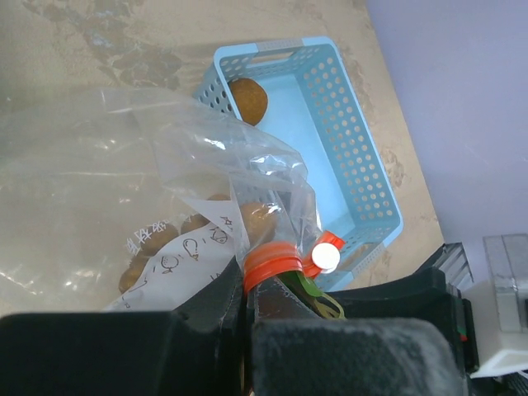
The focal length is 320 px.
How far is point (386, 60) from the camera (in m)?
0.717
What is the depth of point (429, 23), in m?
0.639
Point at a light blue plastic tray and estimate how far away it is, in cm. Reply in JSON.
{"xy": [314, 115], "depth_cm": 50.2}
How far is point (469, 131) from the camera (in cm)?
64.8
